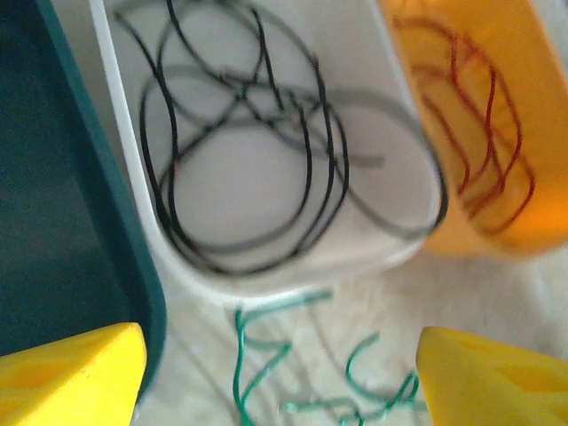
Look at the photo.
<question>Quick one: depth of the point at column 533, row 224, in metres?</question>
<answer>0.279 metres</answer>
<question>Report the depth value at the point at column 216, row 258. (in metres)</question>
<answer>0.207 metres</answer>
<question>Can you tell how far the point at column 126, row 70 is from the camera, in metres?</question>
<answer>0.211 metres</answer>
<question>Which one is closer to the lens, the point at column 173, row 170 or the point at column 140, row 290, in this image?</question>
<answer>the point at column 140, row 290</answer>
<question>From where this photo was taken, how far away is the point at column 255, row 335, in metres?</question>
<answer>0.210 metres</answer>
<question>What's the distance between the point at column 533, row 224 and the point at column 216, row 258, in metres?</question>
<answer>0.254 metres</answer>
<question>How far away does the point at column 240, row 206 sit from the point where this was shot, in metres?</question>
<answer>0.222 metres</answer>
